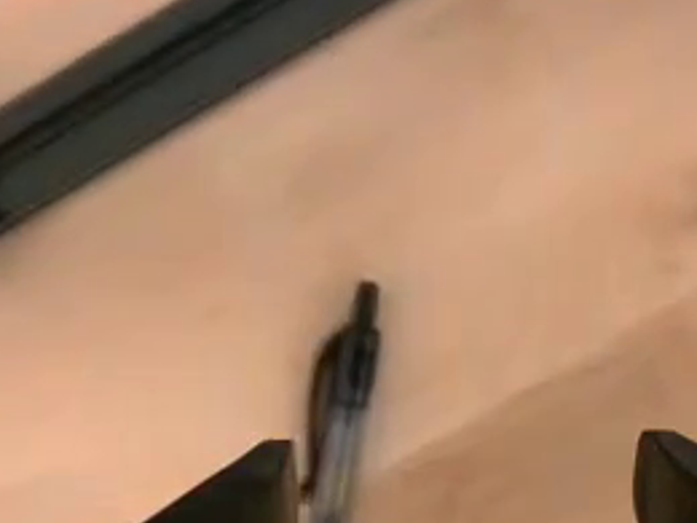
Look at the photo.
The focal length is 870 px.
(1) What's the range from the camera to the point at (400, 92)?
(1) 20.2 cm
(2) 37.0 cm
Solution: (1) 20.2 cm
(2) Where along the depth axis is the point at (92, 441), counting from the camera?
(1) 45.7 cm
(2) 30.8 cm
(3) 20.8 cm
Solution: (3) 20.8 cm
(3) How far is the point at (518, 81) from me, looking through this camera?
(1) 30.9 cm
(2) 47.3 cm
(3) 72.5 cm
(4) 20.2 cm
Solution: (4) 20.2 cm
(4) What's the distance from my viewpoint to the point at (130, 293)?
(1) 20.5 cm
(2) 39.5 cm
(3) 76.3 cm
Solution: (1) 20.5 cm
